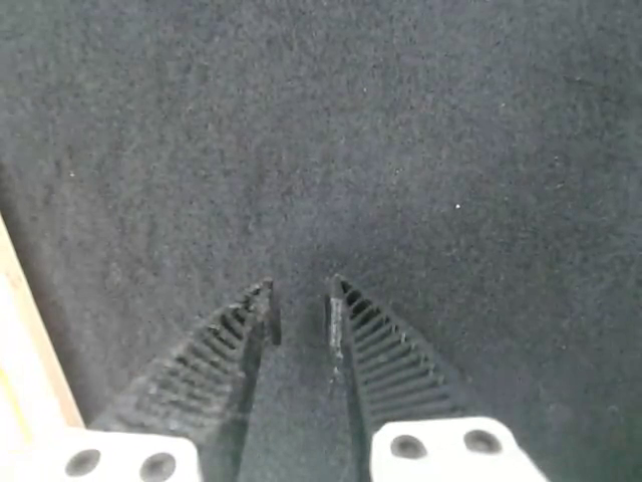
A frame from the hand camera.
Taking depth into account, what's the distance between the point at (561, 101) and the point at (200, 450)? 13.8 centimetres
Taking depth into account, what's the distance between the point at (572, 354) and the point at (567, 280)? 2.3 centimetres
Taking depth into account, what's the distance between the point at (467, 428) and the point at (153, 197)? 10.9 centimetres
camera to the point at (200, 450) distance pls 7.3 centimetres
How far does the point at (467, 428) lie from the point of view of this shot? 7.9 centimetres
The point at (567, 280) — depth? 14.3 centimetres
